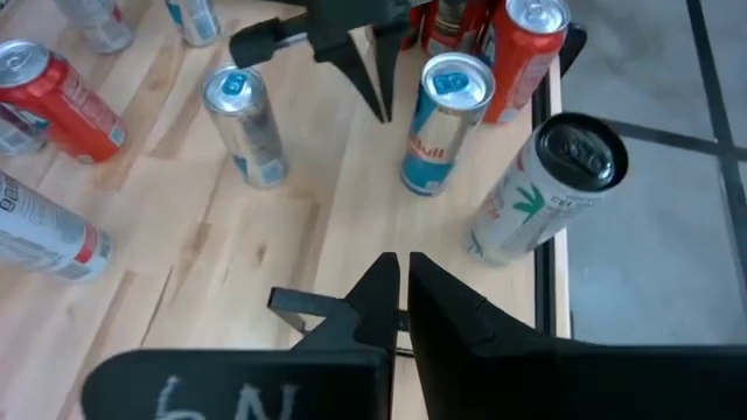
The width across the blue-tab can located at (458, 82) works out to 0.044 m.
Seen from the camera, of the blue-tab can located at (458, 82) and the red Fanta can located at (44, 93) the further one is the red Fanta can.
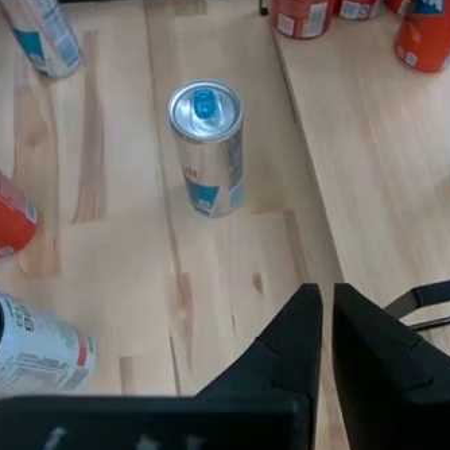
The width across the blue-and-silver can located at (205, 107) works out to 0.047 m.
Seen from the camera, of the blue-and-silver can located at (205, 107) and the orange can located at (442, 16) the further one is the orange can.
